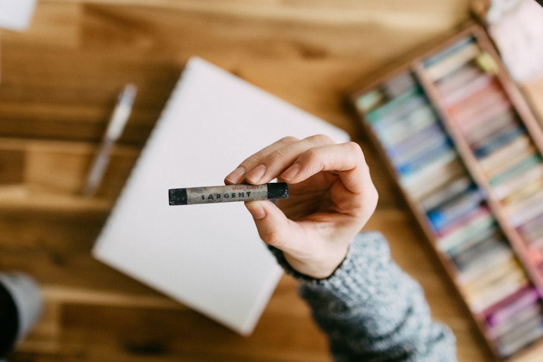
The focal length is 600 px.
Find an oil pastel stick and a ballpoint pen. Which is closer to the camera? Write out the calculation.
Oil pastel stick: at (228, 193), depth ≈ 38.8 cm
Ballpoint pen: at (109, 139), depth ≈ 63.5 cm
Comparison: 38.8 < 63.5
Closer: oil pastel stick
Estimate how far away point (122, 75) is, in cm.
64.5
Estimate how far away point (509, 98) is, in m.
0.611
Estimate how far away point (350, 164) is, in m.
0.420
